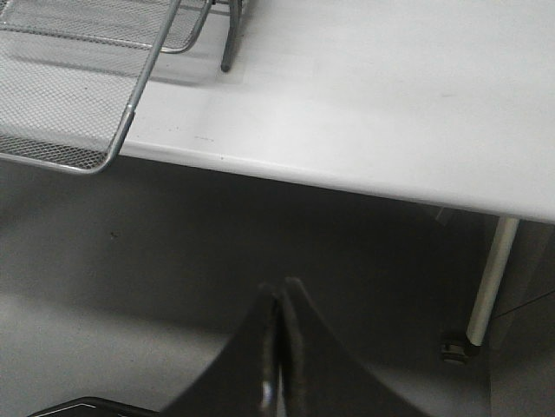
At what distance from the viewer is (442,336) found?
104.8 cm

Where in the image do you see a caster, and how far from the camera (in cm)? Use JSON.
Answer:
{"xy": [454, 348], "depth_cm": 102.1}

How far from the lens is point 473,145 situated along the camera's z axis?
17.03 inches

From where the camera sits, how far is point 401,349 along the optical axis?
103.9cm

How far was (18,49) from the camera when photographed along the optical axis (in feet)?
1.620

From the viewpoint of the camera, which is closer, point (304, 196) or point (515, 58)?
point (515, 58)

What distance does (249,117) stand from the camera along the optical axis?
0.449m

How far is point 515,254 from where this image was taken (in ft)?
2.655

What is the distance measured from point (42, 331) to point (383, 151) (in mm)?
1027

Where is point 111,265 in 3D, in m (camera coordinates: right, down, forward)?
(-0.442, 0.181, 1.163)

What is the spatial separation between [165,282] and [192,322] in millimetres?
132

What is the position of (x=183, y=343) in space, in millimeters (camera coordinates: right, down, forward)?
(-227, 360, 1066)

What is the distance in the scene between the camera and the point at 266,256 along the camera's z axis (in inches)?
45.73

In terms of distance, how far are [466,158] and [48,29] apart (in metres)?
0.487

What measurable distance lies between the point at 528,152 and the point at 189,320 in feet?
2.908

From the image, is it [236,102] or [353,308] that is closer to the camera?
[236,102]

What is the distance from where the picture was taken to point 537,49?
0.494 m

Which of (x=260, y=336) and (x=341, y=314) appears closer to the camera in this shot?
(x=260, y=336)
